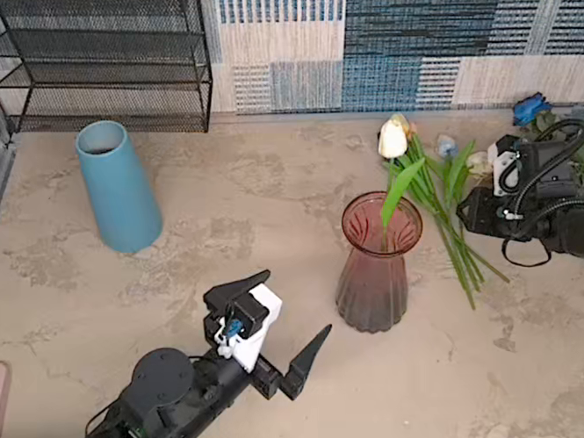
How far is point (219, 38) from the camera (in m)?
1.147
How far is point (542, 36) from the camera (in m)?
1.175
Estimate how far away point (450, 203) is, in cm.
107.8
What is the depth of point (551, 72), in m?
1.230
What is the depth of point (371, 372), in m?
0.943
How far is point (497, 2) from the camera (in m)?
1.114
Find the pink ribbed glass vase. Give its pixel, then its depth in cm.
(371, 297), 101.7 cm
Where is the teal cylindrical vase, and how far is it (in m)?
(124, 207), 0.974 m
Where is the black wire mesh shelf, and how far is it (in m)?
(68, 33), 1.129 m
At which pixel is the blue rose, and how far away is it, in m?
(524, 112), 1.190 m
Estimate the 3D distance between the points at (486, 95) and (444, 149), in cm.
18.5
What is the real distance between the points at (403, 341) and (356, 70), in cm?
50.8
